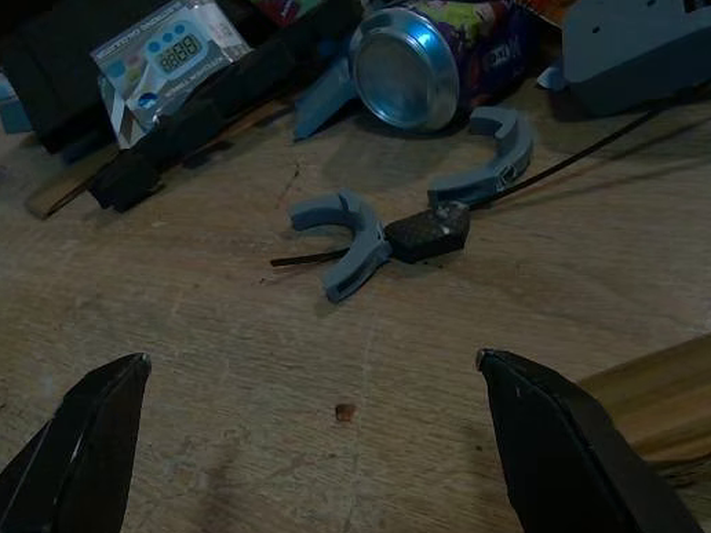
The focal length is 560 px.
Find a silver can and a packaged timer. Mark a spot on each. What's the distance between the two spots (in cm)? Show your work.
Silver can: pixel (418, 64), depth ≈ 24.2 cm
Packaged timer: pixel (164, 57), depth ≈ 36.1 cm
Offset in the image plane ≈ 14.4 cm
Depth offset = 36.1 − 24.2 = 11.9 cm
Total distance = √(offset in the image plane² + depth offset²) = √(14.4² + 11.9²) = 18.7 cm
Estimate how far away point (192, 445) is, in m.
0.179
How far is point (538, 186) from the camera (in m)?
0.212
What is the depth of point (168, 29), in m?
0.365
